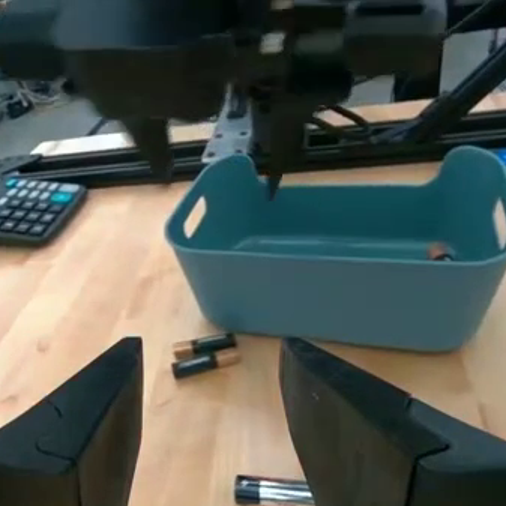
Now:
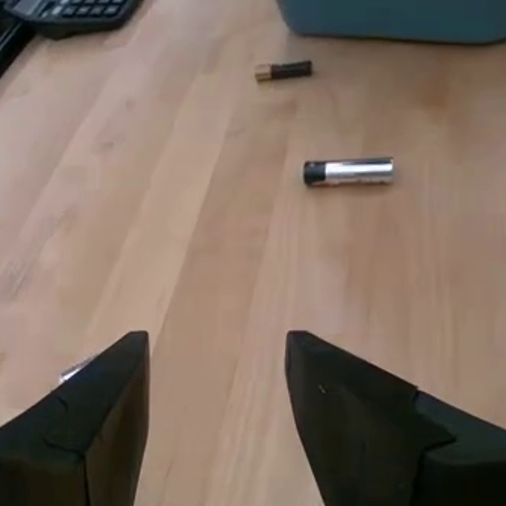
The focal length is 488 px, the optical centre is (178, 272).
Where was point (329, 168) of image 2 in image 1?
[266, 489]
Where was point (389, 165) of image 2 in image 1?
hidden
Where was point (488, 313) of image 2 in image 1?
out of view
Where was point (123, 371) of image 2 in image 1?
on the gripper
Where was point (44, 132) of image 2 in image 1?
out of view
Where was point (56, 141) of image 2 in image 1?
out of view
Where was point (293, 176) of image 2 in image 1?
[224, 484]
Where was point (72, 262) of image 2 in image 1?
out of view
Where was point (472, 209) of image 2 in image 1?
out of view
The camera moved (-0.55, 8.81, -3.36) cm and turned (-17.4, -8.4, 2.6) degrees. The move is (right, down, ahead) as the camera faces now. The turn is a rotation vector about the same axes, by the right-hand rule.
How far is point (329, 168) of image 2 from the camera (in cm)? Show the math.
Same point in image 1: (266, 489)
Lens distortion: small
With the camera's turn undone = (266, 489) rotated by (17.4, 8.4, -2.6) degrees = (339, 327)
Parallax in y = 327 - 168 = 159 px
Pixels from centre = 327 - 272 = 55 px
Depth = (focal length * move down - pixels from centre * move ahead) / parallax = (488 * 8.81 - 55 * (-3.36)) / 159 = (4299.28 - (-184.8)) / 159 = 4484.08 / 159 = 28.2 cm
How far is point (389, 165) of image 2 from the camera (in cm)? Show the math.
Same point in image 1: hidden, so can't triangulate
Depth by eye ~ 26.8 cm
